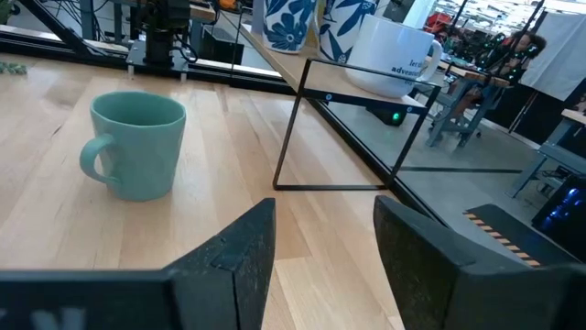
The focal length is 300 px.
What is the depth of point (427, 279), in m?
0.069
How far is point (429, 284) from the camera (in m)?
0.067
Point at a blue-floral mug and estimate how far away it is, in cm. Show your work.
Location: (287, 13)
Opposite edges: (264, 26), (309, 26)
Span in the image = 309 - 264 = 45 px
Physical span ≈ 7.2 cm
Distance = focal length * physical span / span in the image = 300 * 7.2 / 45 = 48.0 cm
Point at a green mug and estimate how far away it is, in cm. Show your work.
Location: (137, 117)
Opposite edges: (120, 197), (143, 92)
Span in the image = sqrt((143 - 120)^2 + (197 - 92)^2) = 107 px
Physical span ≈ 11.4 cm
Distance = focal length * physical span / span in the image = 300 * 11.4 / 107 = 32.0 cm
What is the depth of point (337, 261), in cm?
31.4
